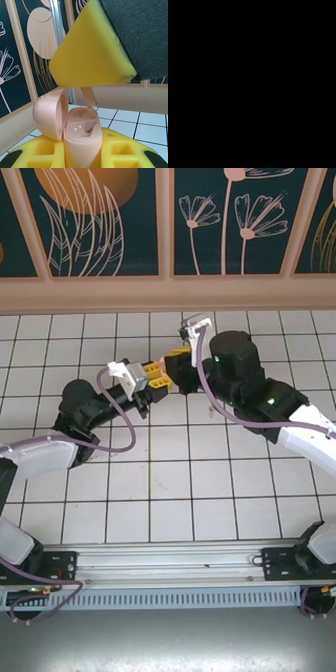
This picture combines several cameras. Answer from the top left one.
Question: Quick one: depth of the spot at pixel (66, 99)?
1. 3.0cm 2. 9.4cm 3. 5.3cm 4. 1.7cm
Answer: 2

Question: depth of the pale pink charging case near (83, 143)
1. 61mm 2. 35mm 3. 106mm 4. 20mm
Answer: 1

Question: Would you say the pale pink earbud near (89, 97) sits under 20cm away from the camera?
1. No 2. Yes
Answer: 2

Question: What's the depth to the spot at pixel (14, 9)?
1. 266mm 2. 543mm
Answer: 2

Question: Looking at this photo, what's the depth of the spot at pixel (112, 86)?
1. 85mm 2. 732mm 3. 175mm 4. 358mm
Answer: 2

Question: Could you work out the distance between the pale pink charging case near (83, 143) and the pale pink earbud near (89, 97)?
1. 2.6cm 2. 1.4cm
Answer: 1

